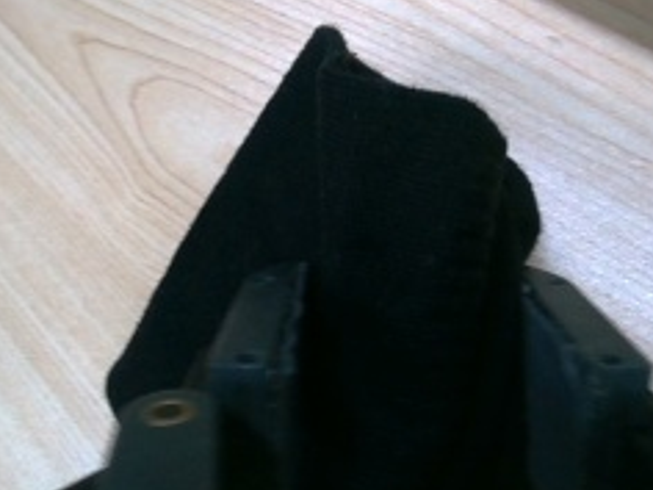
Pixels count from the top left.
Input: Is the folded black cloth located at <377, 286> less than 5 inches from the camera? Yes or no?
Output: yes
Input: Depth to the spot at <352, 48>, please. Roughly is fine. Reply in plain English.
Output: 6 inches or so.
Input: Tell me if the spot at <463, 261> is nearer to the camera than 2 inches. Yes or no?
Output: no
